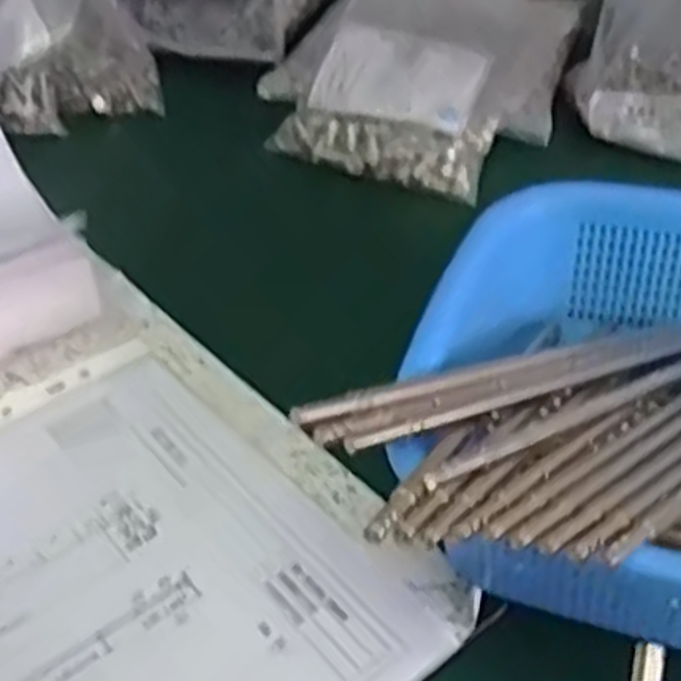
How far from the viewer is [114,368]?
0.478 metres

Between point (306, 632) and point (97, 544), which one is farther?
point (97, 544)

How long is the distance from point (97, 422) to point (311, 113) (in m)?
0.253

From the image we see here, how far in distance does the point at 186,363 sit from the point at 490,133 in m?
0.236

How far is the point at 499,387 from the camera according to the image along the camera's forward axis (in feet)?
1.193

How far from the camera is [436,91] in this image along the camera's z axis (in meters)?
0.586

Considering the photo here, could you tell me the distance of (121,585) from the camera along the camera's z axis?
378 millimetres

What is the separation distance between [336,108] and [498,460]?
1.126 feet

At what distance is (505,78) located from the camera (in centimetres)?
58.6

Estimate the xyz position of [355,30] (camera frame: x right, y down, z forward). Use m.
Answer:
(0.010, -0.187, 0.612)

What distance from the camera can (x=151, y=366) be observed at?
47.9 centimetres

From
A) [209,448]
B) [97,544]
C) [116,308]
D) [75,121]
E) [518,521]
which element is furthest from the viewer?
[75,121]

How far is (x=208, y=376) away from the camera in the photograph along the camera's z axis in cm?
48.2

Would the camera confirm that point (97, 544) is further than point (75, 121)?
No

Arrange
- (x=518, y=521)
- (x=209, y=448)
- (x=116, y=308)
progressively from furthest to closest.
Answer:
(x=116, y=308) > (x=209, y=448) > (x=518, y=521)

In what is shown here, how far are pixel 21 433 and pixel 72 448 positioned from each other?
26 millimetres

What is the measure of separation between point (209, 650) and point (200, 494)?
7.7 centimetres

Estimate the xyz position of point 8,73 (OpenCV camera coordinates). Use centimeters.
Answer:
(-20.1, -16.1, 63.1)

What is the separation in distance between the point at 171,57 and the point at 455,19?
0.190 m

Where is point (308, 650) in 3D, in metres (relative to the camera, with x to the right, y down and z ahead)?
(-0.012, 0.113, 0.354)

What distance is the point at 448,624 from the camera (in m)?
0.356

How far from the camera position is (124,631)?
364 mm

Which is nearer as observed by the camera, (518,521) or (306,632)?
(518,521)
